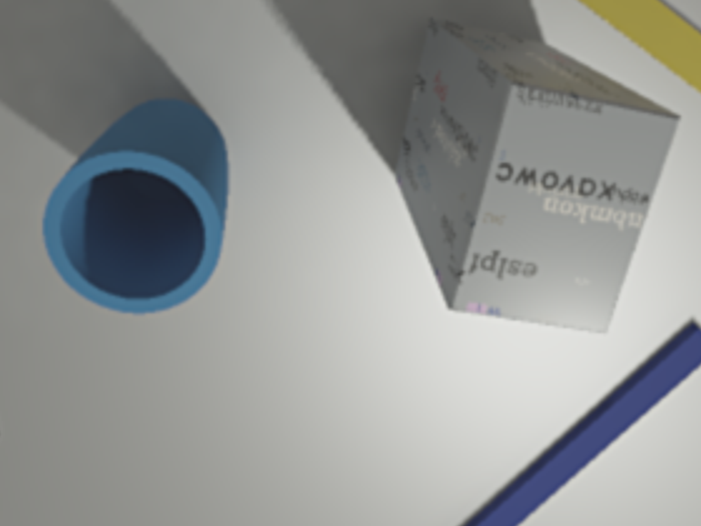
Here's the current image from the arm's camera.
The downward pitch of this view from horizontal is 67 degrees.
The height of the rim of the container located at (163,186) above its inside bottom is 2.9 inches.
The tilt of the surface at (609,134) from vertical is 90 degrees.
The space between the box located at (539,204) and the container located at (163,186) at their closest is 2.2 inches.
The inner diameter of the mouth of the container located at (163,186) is 1.5 inches.
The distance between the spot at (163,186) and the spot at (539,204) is 5.9 inches.
